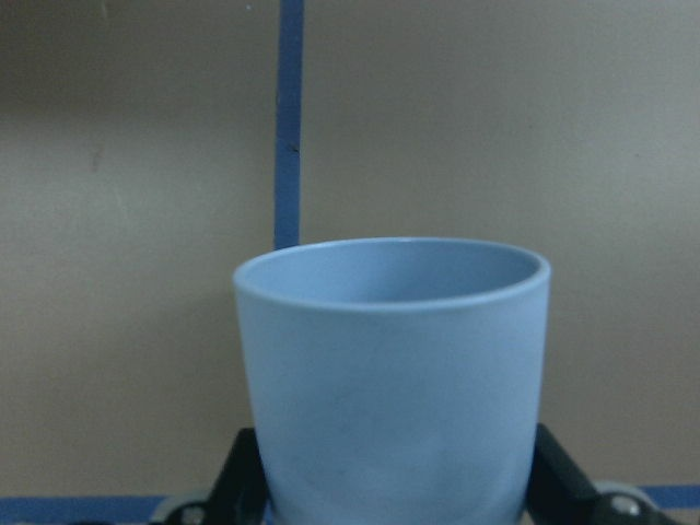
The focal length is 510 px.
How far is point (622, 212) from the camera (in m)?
0.226
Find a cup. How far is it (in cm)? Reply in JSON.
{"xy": [394, 372], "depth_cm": 12.8}
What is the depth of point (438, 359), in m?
0.133
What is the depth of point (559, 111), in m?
0.222
